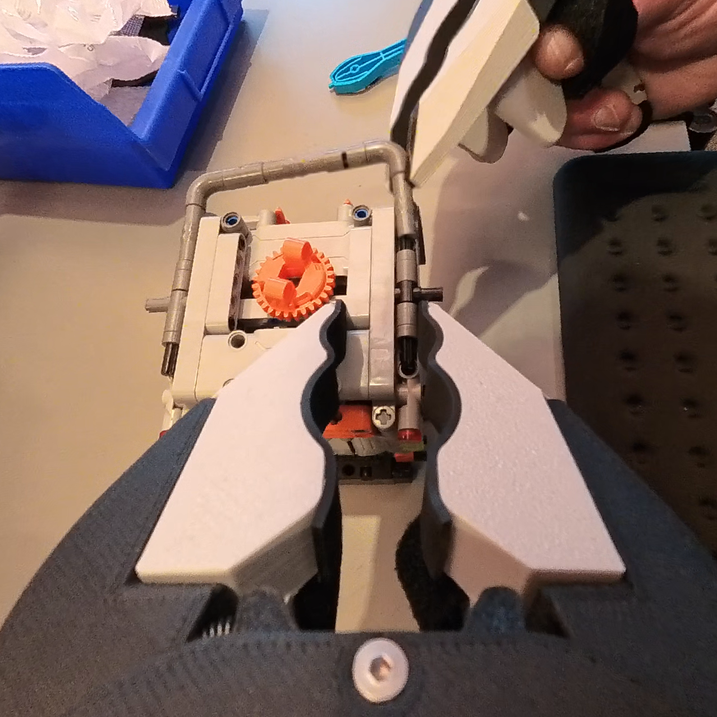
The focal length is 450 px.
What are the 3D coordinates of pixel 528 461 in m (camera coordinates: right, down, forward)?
(0.030, 0.018, 0.078)

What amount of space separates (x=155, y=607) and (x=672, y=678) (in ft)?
0.21

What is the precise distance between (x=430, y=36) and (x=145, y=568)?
208mm

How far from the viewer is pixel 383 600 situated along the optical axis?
0.21 metres

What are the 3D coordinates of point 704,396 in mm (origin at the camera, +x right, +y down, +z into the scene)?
(157, 17, 195)

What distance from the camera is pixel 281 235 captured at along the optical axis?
0.555 feet

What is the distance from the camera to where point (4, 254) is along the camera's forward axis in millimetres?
337

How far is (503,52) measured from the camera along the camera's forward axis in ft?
0.48

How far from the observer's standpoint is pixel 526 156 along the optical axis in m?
0.28

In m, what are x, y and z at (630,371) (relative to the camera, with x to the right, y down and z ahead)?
(0.129, 0.007, 0.205)

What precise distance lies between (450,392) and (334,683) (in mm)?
59

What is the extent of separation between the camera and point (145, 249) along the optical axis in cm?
31.5

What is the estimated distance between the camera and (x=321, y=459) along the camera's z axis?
8.0 cm

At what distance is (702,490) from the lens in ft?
0.60

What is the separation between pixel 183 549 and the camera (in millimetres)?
67

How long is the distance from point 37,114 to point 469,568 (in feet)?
1.10
